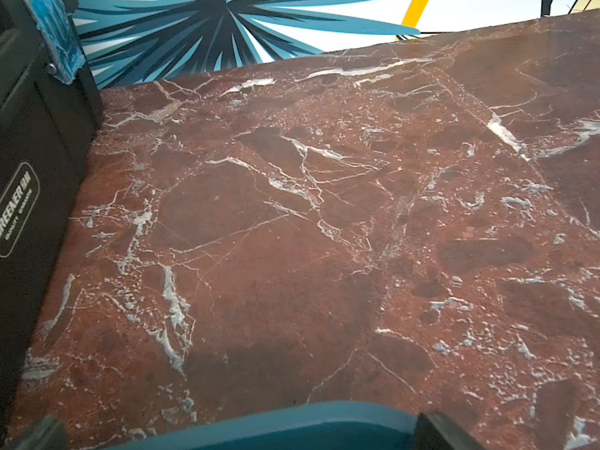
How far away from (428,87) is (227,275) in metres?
0.24

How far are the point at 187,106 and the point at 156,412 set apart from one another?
262 mm

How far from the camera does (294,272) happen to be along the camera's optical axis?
0.22m

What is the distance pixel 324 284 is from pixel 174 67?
1.031 ft

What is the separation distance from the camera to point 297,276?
0.22 meters

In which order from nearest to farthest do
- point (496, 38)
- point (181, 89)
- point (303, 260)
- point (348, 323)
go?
1. point (348, 323)
2. point (303, 260)
3. point (181, 89)
4. point (496, 38)

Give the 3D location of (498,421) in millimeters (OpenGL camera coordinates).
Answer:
(83, -79, -174)

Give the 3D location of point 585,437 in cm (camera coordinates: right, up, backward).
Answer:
(11.5, -8.2, -17.2)

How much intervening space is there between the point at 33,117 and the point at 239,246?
151mm

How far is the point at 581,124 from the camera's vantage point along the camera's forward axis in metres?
0.30

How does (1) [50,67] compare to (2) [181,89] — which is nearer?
(1) [50,67]

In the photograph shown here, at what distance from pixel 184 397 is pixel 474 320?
151 millimetres

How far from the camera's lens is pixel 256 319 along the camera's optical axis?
0.20 metres

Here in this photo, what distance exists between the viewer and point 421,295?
0.21 metres

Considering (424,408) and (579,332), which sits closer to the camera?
(424,408)

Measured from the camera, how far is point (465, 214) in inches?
9.82

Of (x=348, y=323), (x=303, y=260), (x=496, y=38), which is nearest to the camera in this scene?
(x=348, y=323)

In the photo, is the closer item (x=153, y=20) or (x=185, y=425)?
(x=185, y=425)

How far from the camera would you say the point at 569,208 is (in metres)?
0.25

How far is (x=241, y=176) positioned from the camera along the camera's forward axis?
27.5 centimetres

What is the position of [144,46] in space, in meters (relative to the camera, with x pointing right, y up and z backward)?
(-0.172, 0.184, -0.376)

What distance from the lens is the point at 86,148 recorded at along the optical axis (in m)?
0.28

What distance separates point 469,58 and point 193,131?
26.8cm
